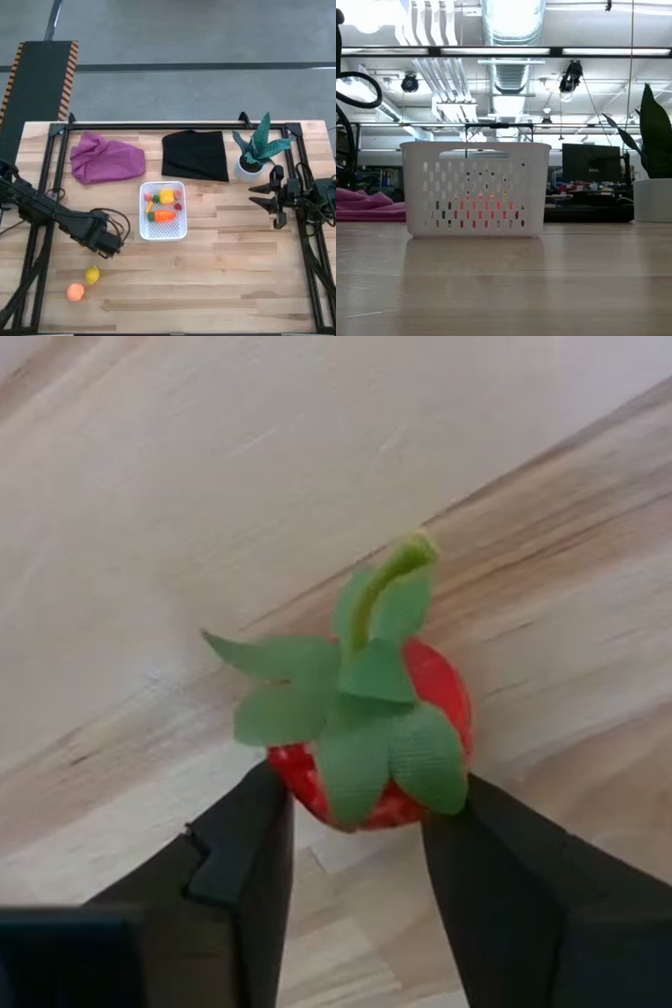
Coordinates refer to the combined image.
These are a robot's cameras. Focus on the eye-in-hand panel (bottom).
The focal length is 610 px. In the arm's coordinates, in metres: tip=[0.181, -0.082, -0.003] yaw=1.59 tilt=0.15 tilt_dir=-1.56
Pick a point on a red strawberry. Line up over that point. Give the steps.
Red strawberry: at (376, 757)
Where the gripper would land: (358, 783)
Error right in the image ~ 0.003 m
Error up in the image ~ 0.016 m
Image right, in the arm's axes = (cos(yaw), sin(yaw)) = (cos(1.59), sin(1.59)) = (-0.019, 1.000)
Image up, in the arm's axes = (-sin(yaw), cos(yaw)) = (-1.000, -0.019)
Move = error right * image right + error up * image up = 0.003 * (-0.019, 1.000) + 0.016 * (-1.000, -0.019) = (-0.016, 0.003) m
Target = tip + move = (0.181, -0.082) + (-0.016, 0.003) = (0.165, -0.079) m
Length of the move = sqrt((-0.016)**2 + 0.003**2) = 0.016 m
Lined up already (within 0.02 m)? 0.016 < 0.02, so yes
